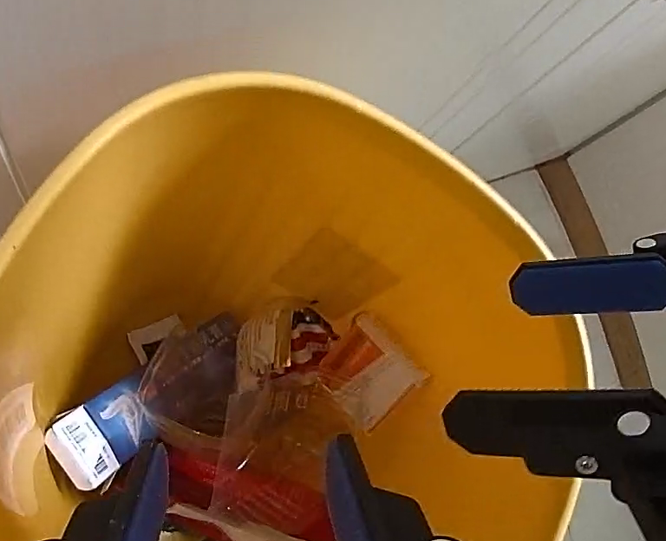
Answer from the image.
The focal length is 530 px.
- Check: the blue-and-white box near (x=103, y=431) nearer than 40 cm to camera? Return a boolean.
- True
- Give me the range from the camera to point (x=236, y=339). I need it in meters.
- 0.337 m, roughly.
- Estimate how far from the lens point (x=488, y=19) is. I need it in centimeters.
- Approximately 22.7 cm.
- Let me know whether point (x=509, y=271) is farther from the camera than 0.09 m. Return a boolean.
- True
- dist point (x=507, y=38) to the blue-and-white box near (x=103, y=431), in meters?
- roughly 0.307 m
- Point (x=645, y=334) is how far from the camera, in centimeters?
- About 78.5 cm.
